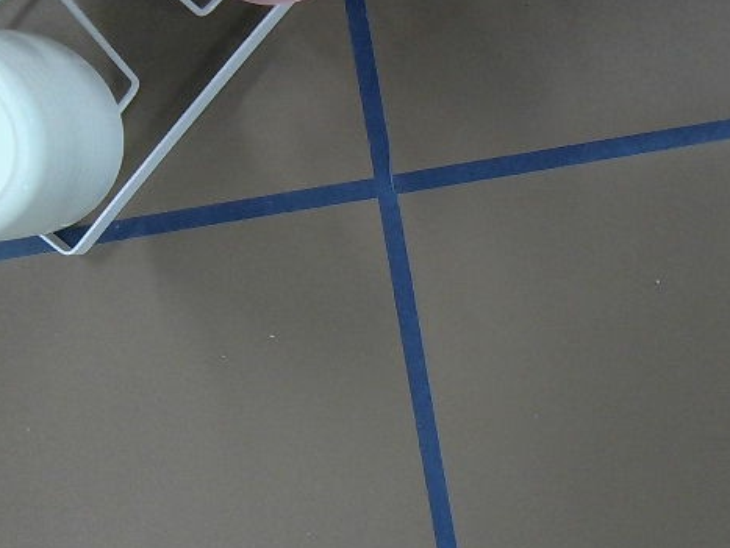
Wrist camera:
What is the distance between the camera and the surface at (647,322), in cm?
35.4 centimeters

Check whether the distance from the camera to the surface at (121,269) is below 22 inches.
Yes

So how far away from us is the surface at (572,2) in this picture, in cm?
35.0 centimeters

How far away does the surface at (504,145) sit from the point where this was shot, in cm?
35.2 centimeters

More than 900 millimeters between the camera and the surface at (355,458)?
No

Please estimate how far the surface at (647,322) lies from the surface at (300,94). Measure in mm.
203 millimeters

